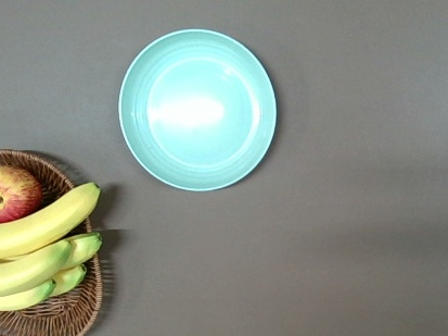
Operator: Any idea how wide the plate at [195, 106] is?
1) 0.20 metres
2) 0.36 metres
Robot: 1
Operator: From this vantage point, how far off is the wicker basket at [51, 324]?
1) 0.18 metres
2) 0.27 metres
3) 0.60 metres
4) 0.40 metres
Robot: 3
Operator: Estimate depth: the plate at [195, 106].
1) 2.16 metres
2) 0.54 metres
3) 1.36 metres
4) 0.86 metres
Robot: 2
